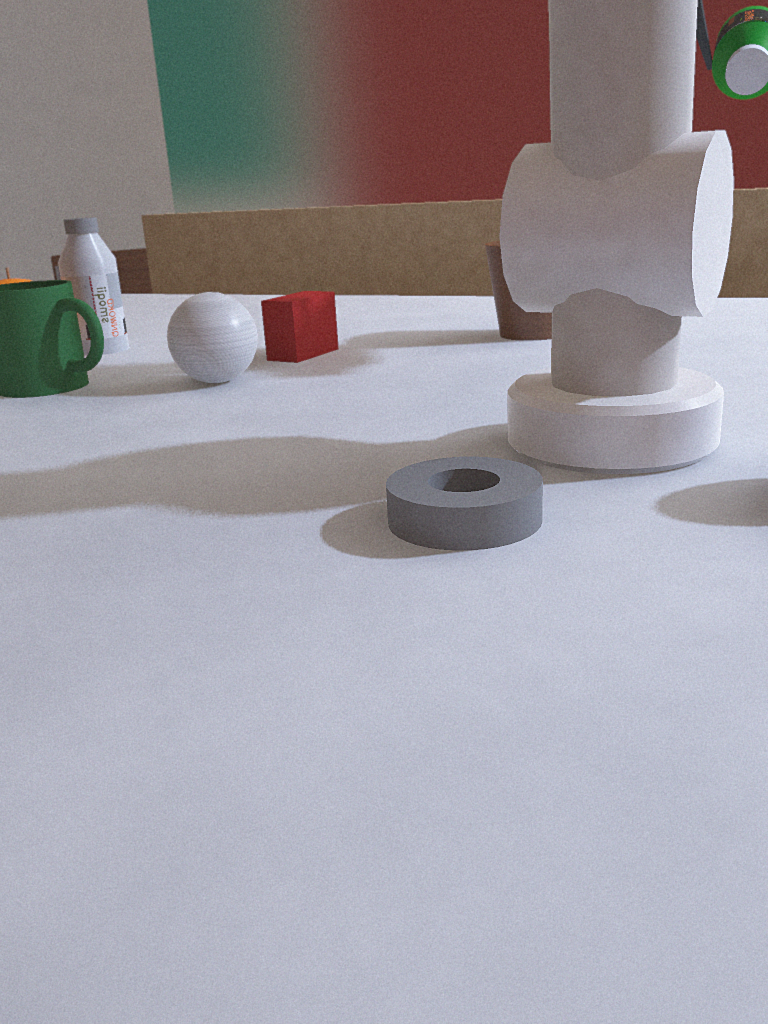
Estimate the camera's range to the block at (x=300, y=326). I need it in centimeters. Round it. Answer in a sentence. That's 76 centimeters.
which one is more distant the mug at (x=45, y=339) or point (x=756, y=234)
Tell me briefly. point (x=756, y=234)
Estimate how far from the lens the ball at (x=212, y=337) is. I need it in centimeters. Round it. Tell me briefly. 66 centimeters.
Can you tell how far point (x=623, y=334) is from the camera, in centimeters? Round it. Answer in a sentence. It's 44 centimeters away.
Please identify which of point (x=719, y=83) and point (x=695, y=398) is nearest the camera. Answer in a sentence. I'd say point (x=695, y=398).
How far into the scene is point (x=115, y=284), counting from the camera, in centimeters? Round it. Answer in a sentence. The camera is 85 centimeters from point (x=115, y=284).
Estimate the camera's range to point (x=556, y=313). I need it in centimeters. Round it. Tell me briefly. Maybe 46 centimeters.
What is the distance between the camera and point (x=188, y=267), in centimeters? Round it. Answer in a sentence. It's about 148 centimeters away.
